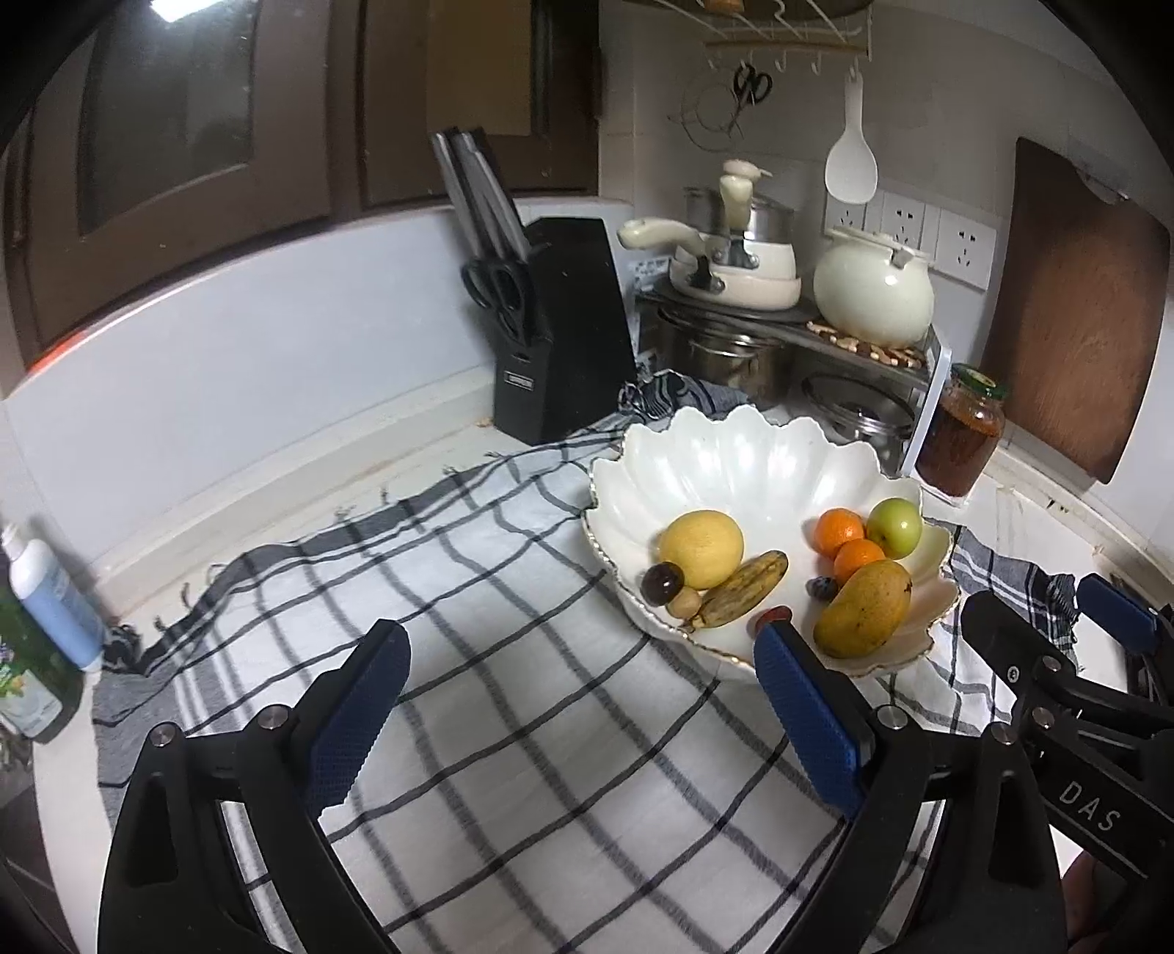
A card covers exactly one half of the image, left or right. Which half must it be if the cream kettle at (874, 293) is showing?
left

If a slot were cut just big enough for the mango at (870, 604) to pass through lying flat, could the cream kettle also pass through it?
no

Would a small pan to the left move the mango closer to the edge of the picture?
yes

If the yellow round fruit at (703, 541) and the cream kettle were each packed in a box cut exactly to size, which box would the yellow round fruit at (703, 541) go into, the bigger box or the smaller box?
the smaller box

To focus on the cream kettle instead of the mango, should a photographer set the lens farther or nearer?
farther

